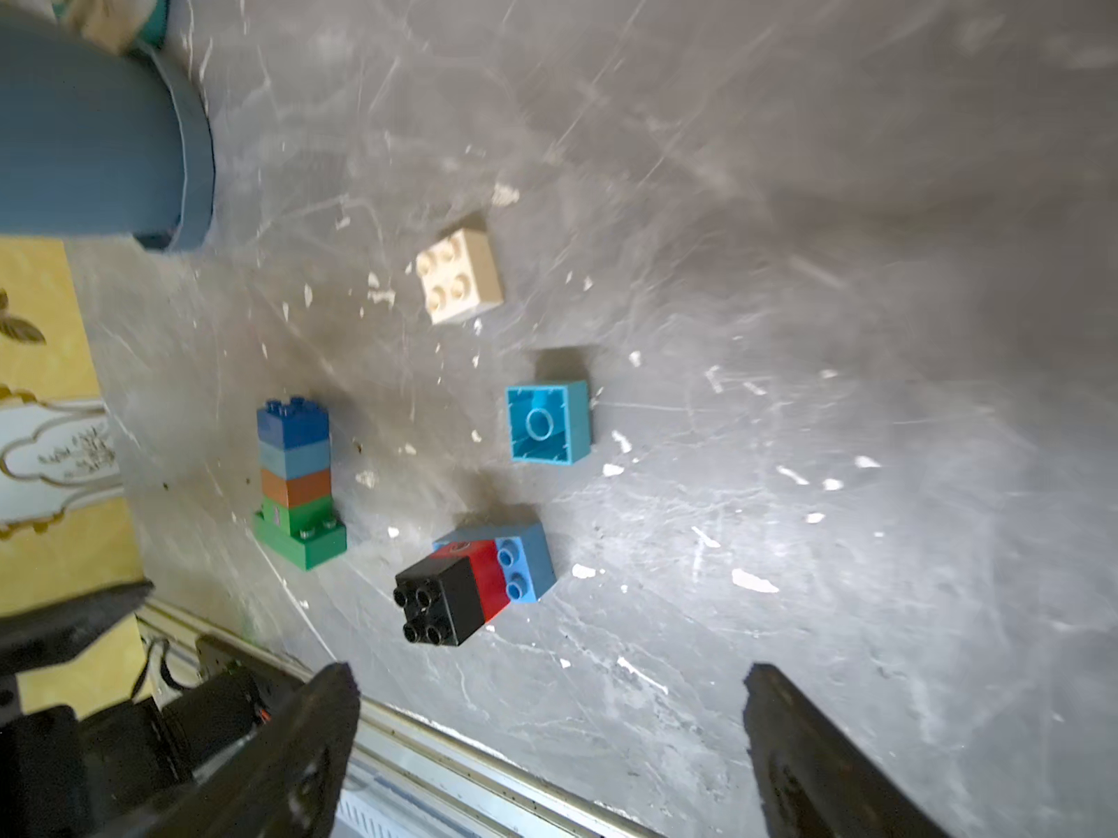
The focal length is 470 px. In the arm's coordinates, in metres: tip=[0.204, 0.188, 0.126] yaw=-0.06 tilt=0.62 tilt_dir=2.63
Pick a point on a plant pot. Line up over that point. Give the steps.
Plant pot: at (80, 129)
Going straight down, the gripper lands at: (704, 496)
Offset right in the image ~ -0.364 m
Offset up in the image ~ 0.170 m
Image right, in the arm's axes = (cos(yaw), sin(yaw)) = (cos(-0.06), sin(-0.06)) = (0.998, -0.060)
Image up, in the arm's axes = (-sin(yaw), cos(yaw)) = (0.060, 0.998)
Move = offset right * image right + offset up * image up = -0.364 * (0.998, -0.060) + 0.170 * (0.060, 0.998) = (-0.353, 0.192) m
New position = tip + move = (0.204, 0.188) + (-0.353, 0.192) = (-0.149, 0.380) m
Distance to move = sqrt((-0.353)**2 + 0.192**2) = 0.402 m
Already lined up (within 0.02 m)? 0.402 >= 0.02, so no
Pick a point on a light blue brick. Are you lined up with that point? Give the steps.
Light blue brick: at (298, 461)
Going straight down, the gripper lands at: (704, 496)
Offset right in the image ~ -0.253 m
Offset up in the image ~ -0.020 m, after correcting for the viewing angle (in raw pixels, the point is above the landing spot)
Image right, in the arm's axes = (cos(yaw), sin(yaw)) = (cos(-0.06), sin(-0.06)) = (0.998, -0.060)
Image up, in the arm's axes = (-sin(yaw), cos(yaw)) = (0.060, 0.998)
Move = offset right * image right + offset up * image up = -0.253 * (0.998, -0.060) + (-0.020) * (0.060, 0.998) = (-0.254, -0.005) m
New position = tip + move = (0.204, 0.188) + (-0.254, -0.005) = (-0.050, 0.183) m
Distance to move = sqrt((-0.254)**2 + (-0.005)**2) = 0.254 m
Lined up (within 0.02 m)? 0.254 >= 0.02, so no
